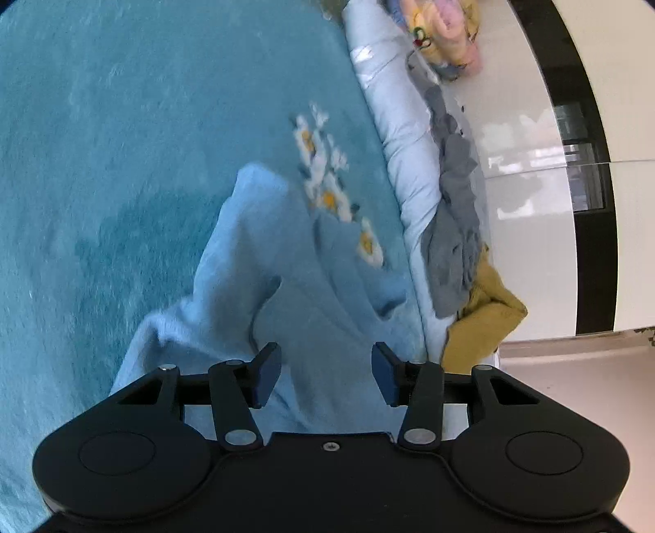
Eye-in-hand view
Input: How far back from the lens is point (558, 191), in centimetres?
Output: 127.6 centimetres
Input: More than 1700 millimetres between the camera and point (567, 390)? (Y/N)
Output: Y
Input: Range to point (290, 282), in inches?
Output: 8.2 inches
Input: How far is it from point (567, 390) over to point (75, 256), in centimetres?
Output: 351.1 centimetres
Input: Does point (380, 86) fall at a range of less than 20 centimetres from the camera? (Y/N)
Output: N
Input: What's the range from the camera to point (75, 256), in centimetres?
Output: 10.7 centimetres
